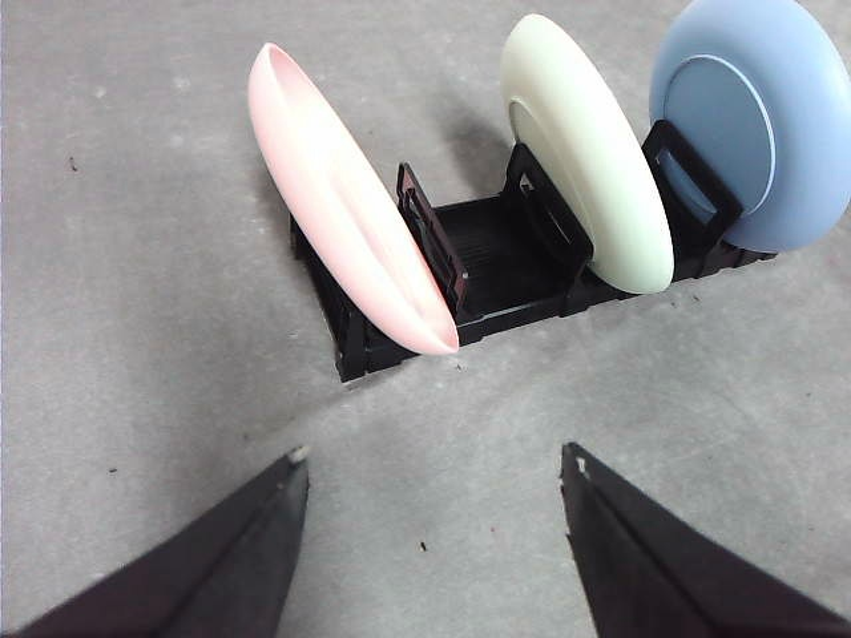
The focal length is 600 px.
How far does the pink plate located at [341, 205] sit to either side of the jaws, in cm?
Answer:
left by 4.3 cm
Is the rack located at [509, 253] less than 70 cm from where the fingers end? Yes or no?
Answer:
yes
Is the gripper going to be short of the blue plate located at [751, 83] even after moving 10 cm in the direction it points? Yes or no?
Answer:
yes
Work out how far left or right the blue plate located at [751, 83] is from the claw. Answer in cm.
Answer:
right by 18.6 cm
In the direction the gripper is pointing, how far off is the pink plate located at [341, 205], in cm?
Answer:
16.6 cm
how much up/down does the arm need to go, in the gripper's own frame, to face the pink plate located at [341, 205] straight on
Answer in cm.
Answer:
up by 2.4 cm
